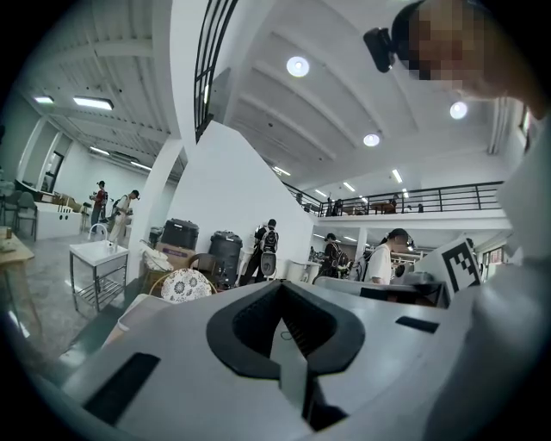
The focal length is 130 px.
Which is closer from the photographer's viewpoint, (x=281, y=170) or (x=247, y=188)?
(x=247, y=188)

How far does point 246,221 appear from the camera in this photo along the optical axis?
9.950 feet

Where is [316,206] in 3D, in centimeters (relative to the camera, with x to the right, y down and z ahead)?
(199.8, -65.1, 640.6)

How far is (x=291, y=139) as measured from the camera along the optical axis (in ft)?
18.384

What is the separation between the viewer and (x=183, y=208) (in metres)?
2.381

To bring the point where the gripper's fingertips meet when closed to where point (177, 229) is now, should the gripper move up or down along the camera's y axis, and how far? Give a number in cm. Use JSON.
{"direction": "down", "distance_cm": 11.1}

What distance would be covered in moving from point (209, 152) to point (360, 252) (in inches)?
216.51

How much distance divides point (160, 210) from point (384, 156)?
9.022 meters

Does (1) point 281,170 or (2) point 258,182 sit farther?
(1) point 281,170

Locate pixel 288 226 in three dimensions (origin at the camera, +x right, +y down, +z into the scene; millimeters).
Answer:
(339, 197, 3656)

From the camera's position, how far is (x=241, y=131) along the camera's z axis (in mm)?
5618

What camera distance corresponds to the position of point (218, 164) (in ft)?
9.041

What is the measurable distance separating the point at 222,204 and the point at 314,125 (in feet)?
16.351

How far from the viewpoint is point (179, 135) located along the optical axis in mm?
1533

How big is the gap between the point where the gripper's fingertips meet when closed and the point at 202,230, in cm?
289.3

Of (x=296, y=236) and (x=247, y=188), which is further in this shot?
(x=296, y=236)

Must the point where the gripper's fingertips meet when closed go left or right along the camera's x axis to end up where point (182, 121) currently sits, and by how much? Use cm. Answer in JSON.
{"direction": "left", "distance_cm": 137.4}

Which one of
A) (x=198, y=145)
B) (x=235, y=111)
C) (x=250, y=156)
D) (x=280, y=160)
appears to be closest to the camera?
(x=198, y=145)

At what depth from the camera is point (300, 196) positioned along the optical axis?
5.803m

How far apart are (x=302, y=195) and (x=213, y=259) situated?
4988 mm

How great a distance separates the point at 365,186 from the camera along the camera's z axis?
6.389m

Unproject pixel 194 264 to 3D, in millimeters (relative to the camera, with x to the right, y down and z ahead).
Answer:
(-1289, 715, 1772)

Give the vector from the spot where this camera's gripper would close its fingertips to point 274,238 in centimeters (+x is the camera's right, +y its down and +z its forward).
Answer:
(-5.6, 29.2, 222.7)

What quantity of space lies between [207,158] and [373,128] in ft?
19.579

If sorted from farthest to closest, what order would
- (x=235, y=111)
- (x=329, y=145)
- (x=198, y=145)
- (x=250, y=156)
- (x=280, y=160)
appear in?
(x=280, y=160), (x=329, y=145), (x=235, y=111), (x=250, y=156), (x=198, y=145)

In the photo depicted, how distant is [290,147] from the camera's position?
6058 mm

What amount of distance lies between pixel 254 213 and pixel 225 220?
0.706 metres
